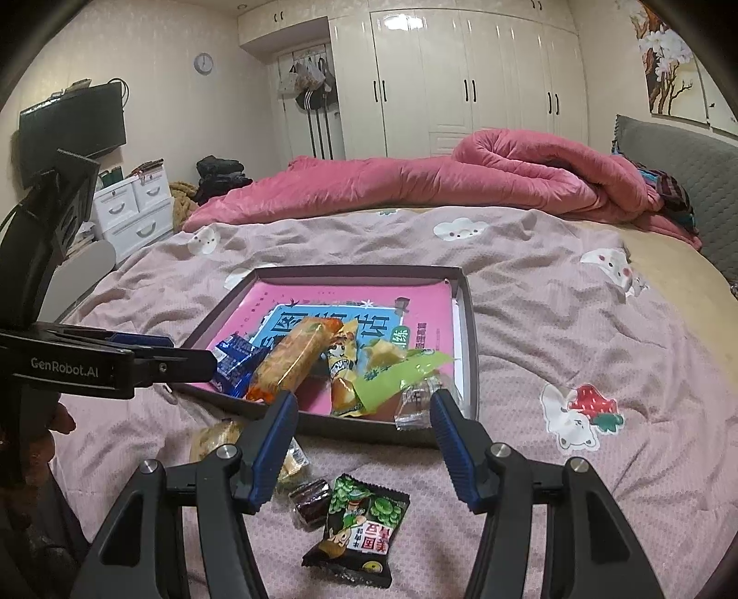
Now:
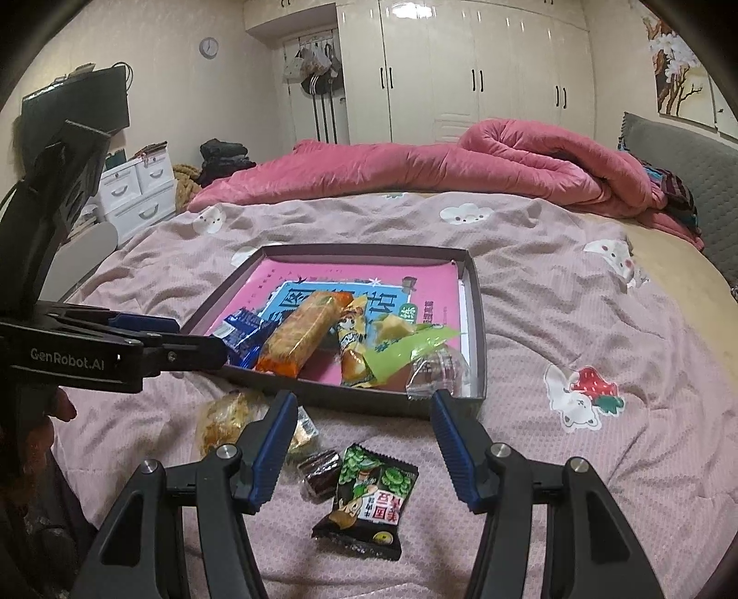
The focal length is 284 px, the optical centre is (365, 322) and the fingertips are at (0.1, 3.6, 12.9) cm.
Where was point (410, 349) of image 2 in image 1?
[399, 377]
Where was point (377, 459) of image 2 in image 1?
[367, 489]
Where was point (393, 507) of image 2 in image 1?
[382, 537]
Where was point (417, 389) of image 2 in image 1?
[405, 420]
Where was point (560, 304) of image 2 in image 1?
[557, 320]
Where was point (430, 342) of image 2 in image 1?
[420, 370]
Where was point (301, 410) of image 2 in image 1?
[291, 439]
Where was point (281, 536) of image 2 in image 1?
[273, 563]
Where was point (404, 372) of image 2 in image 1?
[393, 402]
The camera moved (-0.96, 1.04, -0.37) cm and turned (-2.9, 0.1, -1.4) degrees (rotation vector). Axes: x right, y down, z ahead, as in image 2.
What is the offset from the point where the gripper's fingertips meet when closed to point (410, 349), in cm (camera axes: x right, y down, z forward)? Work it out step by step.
In image 1: (399, 377)
Lens distortion: too large to triangulate
Depth ≈ 20.3 cm
Right of the camera = (x − centre x) × depth ÷ focal length = (410 − 365) × 20.3 ÷ 284 = 3.2 cm
Down from the camera = (y − centre y) × depth ÷ focal length = (349 − 322) × 20.3 ÷ 284 = 1.9 cm
From the fingertips = (right, down, depth) − fingertips = (3.2, 1.9, 20.3) − (0.1, 3.6, 12.9) = (3.1, -1.7, 7.4) cm
Between the fingers? no
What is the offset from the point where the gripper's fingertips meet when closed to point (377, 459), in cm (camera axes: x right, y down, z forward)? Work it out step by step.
In image 1: (367, 489)
Lens distortion: too large to triangulate
Depth ≈ 16.7 cm
Right of the camera ≈ 0.7 cm
Down from the camera ≈ 8.8 cm
From the fingertips = (right, down, depth) − fingertips = (0.7, 8.8, 16.7) − (0.1, 3.6, 12.9) = (0.6, 5.2, 3.8) cm
Between the fingers? no
